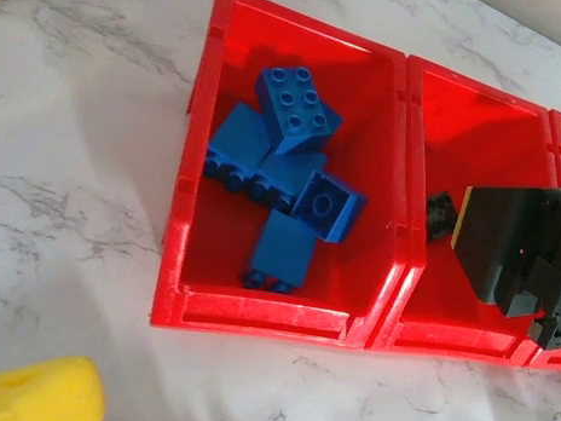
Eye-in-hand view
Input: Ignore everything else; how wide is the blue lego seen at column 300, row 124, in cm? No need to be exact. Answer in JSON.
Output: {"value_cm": 3}
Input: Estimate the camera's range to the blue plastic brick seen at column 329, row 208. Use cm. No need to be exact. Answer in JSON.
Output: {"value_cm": 27}
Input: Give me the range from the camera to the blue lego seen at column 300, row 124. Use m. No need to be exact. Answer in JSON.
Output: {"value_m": 0.27}
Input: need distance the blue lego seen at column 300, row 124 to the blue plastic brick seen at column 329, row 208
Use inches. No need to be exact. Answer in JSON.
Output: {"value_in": 2}
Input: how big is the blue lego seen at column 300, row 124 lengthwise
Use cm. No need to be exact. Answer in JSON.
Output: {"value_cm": 5}
